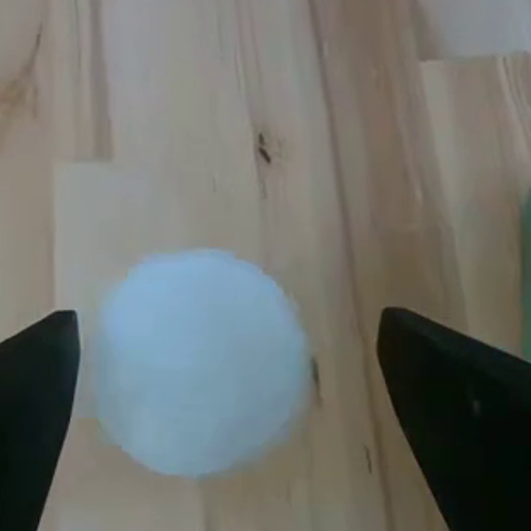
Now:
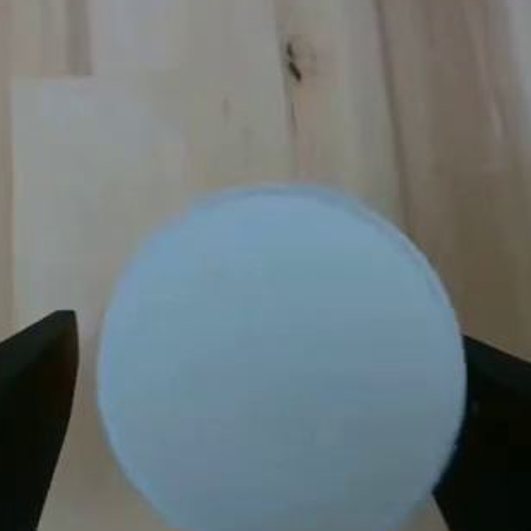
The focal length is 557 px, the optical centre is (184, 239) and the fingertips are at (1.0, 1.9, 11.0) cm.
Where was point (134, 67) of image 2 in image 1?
[144, 154]
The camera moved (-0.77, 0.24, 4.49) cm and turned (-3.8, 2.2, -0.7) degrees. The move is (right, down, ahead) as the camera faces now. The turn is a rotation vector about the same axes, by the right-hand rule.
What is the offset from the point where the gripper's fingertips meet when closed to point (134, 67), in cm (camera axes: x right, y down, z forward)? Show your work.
Match in image 1: (144, 154)
Lens distortion: small
Corrected for the turn = (144, 154) rotated by (3.8, -2.2, 0.7) degrees = (123, 115)
Disparity in y = 115 - 67 = 48 px
Pixels from centre = 115 - 239 = -124 px
Depth = (focal length * move down - pixels from centre * move ahead) / disparity = (557 * 0.24 - (-124) * 4.49) / 48 = (133.68 - (-556.76)) / 48 = 690.44 / 48 = 14.4 cm
Right of the camera = (x - centre x) * depth / focal length = (134 - 184) * 14.4 / 557 = -1.3 cm
Down from the camera = (y - centre y) * depth / focal length = (67 - 239) * 14.4 / 557 = -4.4 cm
Offset = (right, down, depth) - fingertips = (-1.3, -4.4, 14.4) - (1.0, 1.9, 11.0) = (-2.3, -6.3, 3.4) cm
Is that point where the fingertips would close? no
